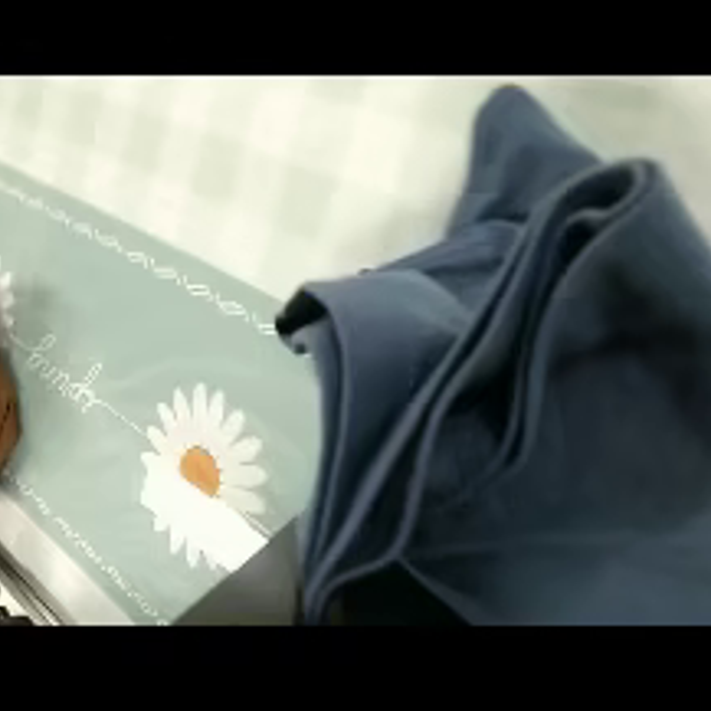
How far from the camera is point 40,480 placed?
0.616 m

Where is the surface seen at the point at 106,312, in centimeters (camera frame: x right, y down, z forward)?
(-18.6, -3.2, 55.3)

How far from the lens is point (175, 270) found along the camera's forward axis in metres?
0.504

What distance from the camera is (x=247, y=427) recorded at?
464mm

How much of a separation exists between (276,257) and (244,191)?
0.167ft

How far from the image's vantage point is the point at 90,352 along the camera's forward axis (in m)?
0.567

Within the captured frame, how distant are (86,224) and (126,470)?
0.189 m

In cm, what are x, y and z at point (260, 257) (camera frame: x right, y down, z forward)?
(-5.8, -6.0, 45.7)

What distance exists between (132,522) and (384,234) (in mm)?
294

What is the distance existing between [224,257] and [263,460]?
13.1 cm

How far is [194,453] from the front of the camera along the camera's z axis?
49.7 centimetres

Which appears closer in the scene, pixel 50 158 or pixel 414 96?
pixel 414 96

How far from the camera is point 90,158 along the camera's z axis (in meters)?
0.560

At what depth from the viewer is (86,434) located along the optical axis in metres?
0.573

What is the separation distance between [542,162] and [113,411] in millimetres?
361

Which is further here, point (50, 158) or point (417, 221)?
point (50, 158)

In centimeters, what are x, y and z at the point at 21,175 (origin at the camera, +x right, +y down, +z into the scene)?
(-27.8, -15.0, 61.9)

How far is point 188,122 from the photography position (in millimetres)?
496

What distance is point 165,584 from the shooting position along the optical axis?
52.3cm

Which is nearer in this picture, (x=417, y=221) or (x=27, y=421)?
(x=417, y=221)

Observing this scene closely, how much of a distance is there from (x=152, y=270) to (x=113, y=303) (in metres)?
0.052
